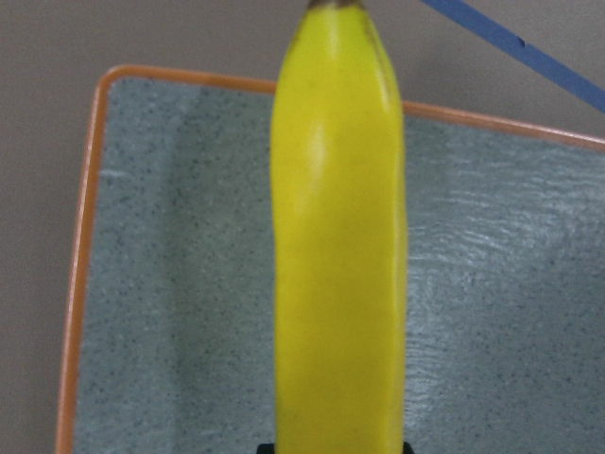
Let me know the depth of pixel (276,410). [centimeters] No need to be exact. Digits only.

13

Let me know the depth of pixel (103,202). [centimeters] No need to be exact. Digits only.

12

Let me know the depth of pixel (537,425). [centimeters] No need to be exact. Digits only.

17

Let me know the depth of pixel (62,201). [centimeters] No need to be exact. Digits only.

18

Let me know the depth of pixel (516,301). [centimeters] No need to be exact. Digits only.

17

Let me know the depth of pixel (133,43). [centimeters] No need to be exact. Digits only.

18

